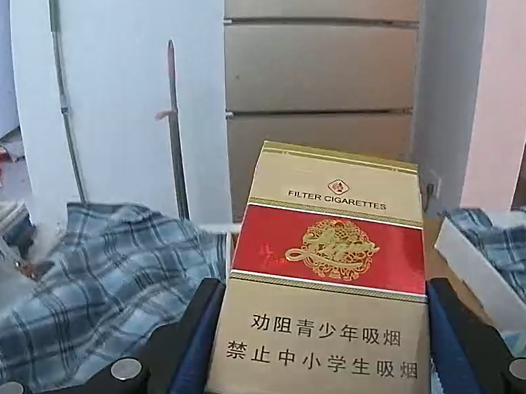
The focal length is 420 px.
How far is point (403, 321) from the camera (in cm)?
10.2
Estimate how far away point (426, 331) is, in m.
0.101
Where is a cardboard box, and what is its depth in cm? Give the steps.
Pixel: (323, 319)
Endpoints: (230, 273), (425, 303)
Apparent size = √((425 − 230)² + (303 − 273)²) = 197 px
Physical size ≈ 5.2 cm
Depth = focal length × physical size ÷ apparent size = 420 × 5.2 ÷ 197 = 11.1 cm
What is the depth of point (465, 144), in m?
1.382
